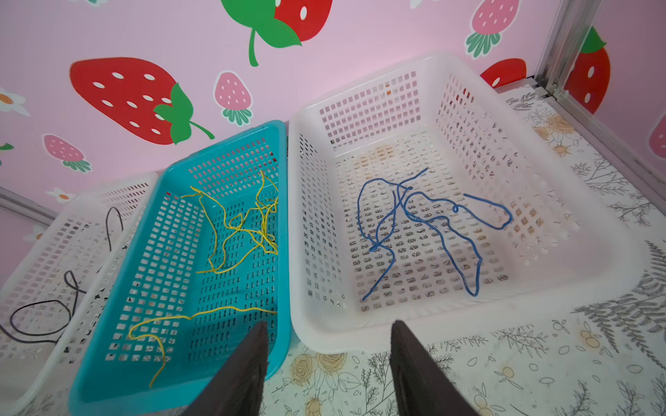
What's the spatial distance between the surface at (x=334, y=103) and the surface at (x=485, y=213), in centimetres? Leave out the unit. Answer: 27.2
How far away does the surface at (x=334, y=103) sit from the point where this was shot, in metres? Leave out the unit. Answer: 0.394
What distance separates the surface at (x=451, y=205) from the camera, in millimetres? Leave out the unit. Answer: 318
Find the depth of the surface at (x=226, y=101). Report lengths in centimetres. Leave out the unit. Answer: 43.5
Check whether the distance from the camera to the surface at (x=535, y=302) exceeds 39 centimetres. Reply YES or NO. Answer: NO
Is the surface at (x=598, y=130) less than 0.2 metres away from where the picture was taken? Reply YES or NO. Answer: NO
